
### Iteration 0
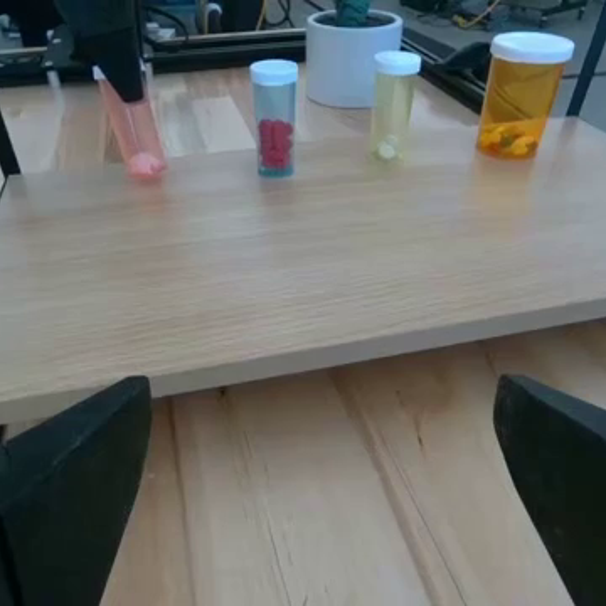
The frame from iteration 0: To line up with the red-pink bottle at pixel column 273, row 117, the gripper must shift left.

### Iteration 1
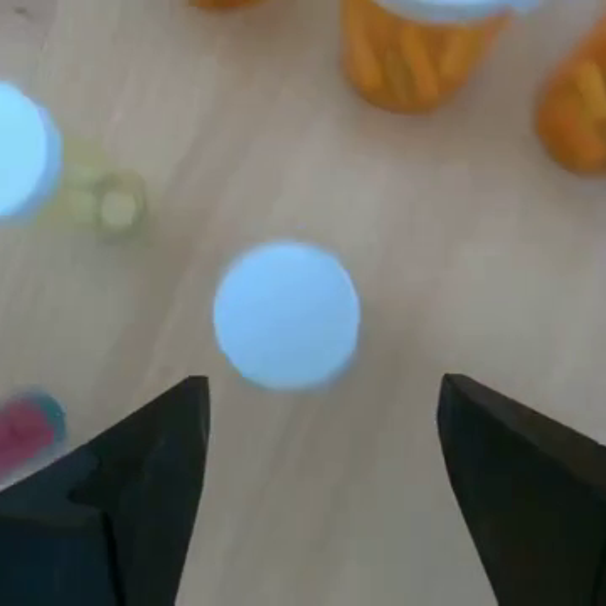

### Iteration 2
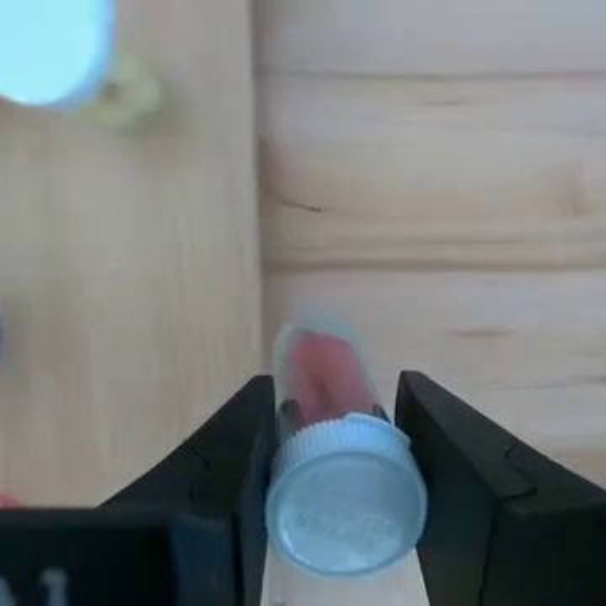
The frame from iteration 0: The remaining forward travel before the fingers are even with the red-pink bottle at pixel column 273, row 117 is 9.9 inches.
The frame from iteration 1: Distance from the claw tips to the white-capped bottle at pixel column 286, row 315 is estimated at 0.9 inches.
